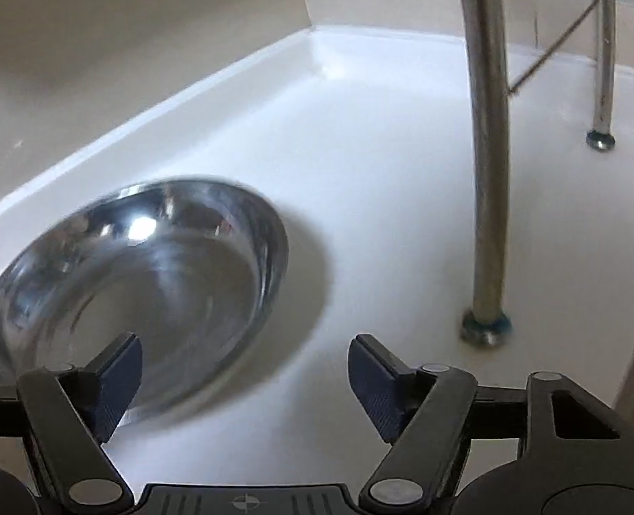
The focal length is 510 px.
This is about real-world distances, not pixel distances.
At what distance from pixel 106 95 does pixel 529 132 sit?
0.399m

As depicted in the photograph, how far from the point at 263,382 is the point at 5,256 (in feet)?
0.929

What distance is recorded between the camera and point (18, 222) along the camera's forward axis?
16.02 inches

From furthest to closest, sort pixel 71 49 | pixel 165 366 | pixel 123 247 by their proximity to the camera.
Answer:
pixel 71 49, pixel 123 247, pixel 165 366

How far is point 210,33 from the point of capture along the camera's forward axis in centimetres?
50.6

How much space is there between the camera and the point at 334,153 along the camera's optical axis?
0.468 metres

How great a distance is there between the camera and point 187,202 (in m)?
0.362

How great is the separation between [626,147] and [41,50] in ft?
1.726

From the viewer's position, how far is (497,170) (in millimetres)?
216

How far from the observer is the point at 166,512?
0.054 metres

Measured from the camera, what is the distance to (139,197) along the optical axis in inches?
14.66

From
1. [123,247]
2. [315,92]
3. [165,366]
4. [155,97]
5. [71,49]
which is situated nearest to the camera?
[165,366]

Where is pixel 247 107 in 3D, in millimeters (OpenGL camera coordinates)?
(-77, 170, -562)

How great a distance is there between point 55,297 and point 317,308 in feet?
0.620

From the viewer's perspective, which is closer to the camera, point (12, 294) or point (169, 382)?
point (169, 382)

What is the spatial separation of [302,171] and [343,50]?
0.220 metres

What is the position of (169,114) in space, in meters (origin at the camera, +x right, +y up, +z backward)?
(-0.147, 0.144, -0.491)

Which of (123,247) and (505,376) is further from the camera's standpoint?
(123,247)

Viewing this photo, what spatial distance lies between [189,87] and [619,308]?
1.474ft

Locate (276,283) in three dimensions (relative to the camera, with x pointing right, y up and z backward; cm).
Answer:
(-2.2, -1.4, -27.4)

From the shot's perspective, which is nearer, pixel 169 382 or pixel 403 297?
pixel 169 382

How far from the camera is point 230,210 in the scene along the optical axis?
0.339 m

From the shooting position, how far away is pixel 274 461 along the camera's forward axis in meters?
0.251
